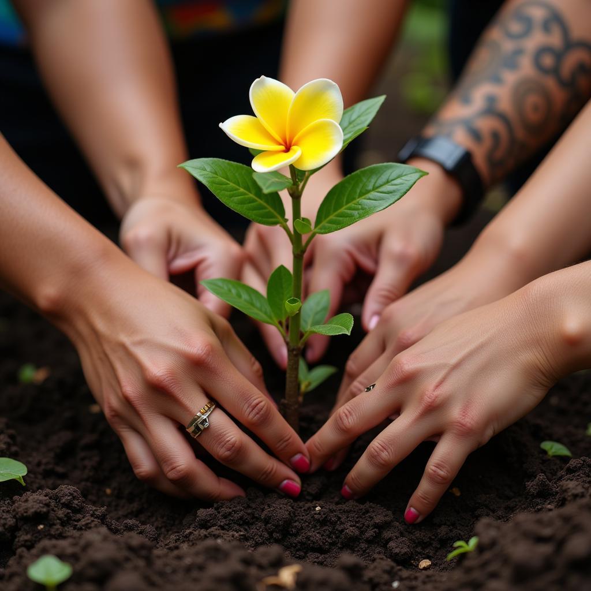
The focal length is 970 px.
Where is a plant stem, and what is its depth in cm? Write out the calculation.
Position in the image: (295, 320)
Edges: (293, 168), (293, 428)
Span in the image = 428 - 168 = 260 px
Actual span: about 14.8 cm
Distance from the camera = focal length * actual span / span in the image = 970 * 14.8 / 260 = 55.2 cm
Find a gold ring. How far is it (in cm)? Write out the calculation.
Position in the image: (201, 420)
Edges: (191, 436), (213, 400)
Span in the image = sqrt((213 - 191)^2 + (436 - 400)^2) = 42 px
Actual span: about 2.3 cm
Distance from the camera = focal length * actual span / span in the image = 970 * 2.3 / 42 = 53.1 cm
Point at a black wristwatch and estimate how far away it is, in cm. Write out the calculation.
Position in the image: (451, 166)
Edges: (419, 137), (480, 201)
Span in the image = sqrt((480 - 419)^2 + (201 - 137)^2) = 88 px
Actual span: about 6.7 cm
Distance from the camera = focal length * actual span / span in the image = 970 * 6.7 / 88 = 73.9 cm
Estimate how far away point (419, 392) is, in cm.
52.8
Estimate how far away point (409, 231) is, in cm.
66.1
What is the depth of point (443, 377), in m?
0.526
